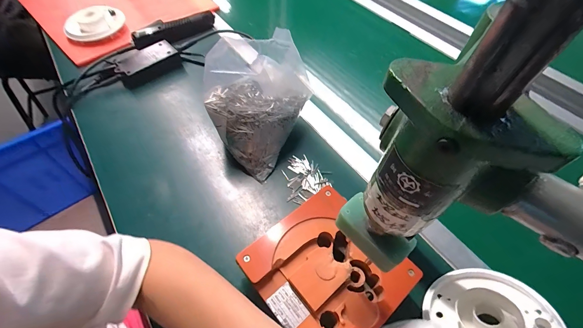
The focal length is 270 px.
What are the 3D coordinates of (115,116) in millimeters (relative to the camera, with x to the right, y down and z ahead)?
(-329, -88, 502)

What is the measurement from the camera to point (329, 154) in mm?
456

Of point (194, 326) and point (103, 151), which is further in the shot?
point (103, 151)

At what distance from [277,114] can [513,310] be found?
14.32 inches

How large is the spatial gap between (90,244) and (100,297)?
4.5cm

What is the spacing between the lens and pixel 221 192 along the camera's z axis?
1.352 ft

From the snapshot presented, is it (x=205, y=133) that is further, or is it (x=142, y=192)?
(x=205, y=133)

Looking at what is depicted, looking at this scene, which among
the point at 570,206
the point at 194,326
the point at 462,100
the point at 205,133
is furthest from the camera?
the point at 205,133

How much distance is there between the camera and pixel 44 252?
7.96 inches

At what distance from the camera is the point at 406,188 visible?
0.438 feet

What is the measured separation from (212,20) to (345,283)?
68.4 centimetres

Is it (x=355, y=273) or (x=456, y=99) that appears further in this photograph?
(x=355, y=273)

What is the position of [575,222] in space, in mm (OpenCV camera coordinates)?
(130, 27, 123)

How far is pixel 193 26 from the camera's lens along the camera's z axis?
0.654 meters

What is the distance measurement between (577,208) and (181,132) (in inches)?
19.27

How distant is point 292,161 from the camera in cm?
44.8

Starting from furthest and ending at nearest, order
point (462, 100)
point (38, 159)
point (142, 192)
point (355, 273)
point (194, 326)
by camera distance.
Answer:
point (38, 159) > point (142, 192) > point (355, 273) > point (194, 326) > point (462, 100)

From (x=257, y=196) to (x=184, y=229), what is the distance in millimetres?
114

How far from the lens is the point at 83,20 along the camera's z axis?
0.592m

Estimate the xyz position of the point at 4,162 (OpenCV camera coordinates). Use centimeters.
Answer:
(-74.5, -0.5, 69.7)

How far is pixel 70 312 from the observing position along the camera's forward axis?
0.210m

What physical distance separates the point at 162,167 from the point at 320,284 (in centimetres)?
31.3

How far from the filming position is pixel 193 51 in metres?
0.603
